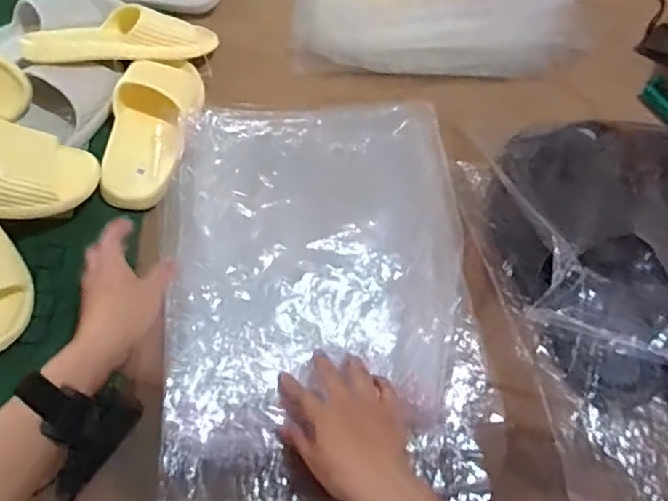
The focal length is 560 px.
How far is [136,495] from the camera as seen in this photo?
19.76 inches

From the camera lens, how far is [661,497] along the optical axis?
54.2cm

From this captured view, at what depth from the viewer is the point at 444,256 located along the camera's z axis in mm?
603

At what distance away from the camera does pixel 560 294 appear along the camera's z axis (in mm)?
498

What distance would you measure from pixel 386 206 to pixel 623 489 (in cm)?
33.4

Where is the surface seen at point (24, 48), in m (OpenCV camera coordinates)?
(-0.382, -0.249, 0.640)

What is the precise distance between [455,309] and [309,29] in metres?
0.455

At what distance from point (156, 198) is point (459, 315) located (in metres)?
0.353

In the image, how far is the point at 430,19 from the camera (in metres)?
0.760

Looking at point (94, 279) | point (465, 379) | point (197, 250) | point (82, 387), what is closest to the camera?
point (82, 387)

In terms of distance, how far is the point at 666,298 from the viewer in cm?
54.4

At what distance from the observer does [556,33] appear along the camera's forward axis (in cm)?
69.6

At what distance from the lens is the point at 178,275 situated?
58.5cm

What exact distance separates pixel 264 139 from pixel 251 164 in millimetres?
40

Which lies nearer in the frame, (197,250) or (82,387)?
(82,387)

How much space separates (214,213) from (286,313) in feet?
0.473

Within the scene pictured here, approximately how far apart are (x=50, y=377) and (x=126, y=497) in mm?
151

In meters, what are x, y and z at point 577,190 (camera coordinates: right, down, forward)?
(0.215, -0.056, 0.530)

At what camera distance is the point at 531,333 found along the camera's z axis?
554 mm

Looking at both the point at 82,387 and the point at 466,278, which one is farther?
the point at 466,278

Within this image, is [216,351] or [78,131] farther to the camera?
[78,131]

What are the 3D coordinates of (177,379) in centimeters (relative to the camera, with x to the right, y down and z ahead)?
(-15.3, 12.3, 54.2)

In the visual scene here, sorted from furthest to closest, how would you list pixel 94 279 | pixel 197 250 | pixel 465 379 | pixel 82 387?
1. pixel 197 250
2. pixel 465 379
3. pixel 94 279
4. pixel 82 387
